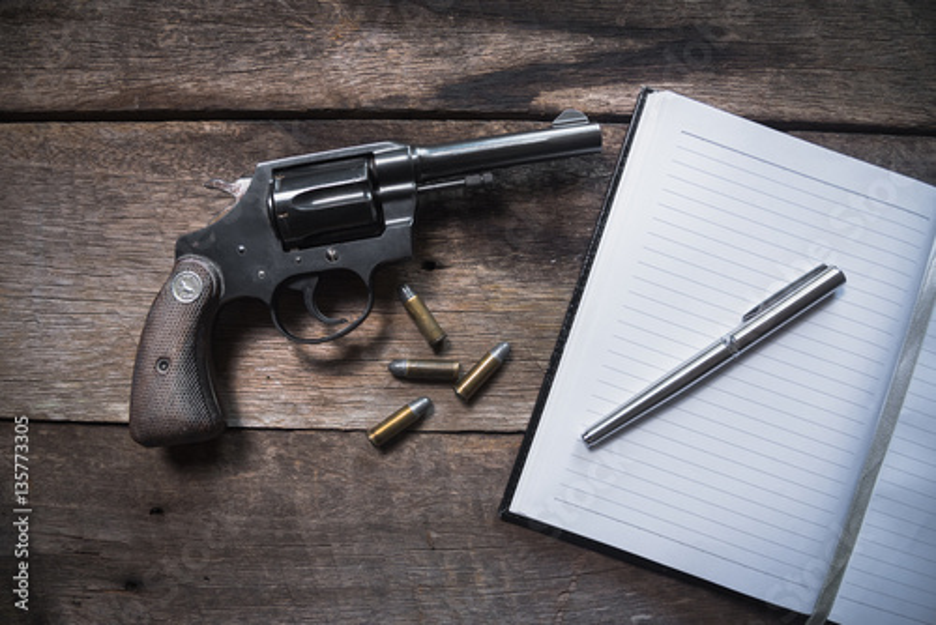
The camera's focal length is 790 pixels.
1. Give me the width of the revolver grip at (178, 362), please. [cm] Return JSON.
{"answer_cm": 3.1}
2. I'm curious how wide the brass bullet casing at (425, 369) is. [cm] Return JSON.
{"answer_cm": 0.8}
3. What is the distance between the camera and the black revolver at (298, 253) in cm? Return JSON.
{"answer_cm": 34.3}
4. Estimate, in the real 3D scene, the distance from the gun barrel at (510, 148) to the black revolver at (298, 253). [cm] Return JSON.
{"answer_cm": 10.2}
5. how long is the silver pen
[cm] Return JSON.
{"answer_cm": 13.3}
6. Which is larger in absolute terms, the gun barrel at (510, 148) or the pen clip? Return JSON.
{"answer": "gun barrel"}
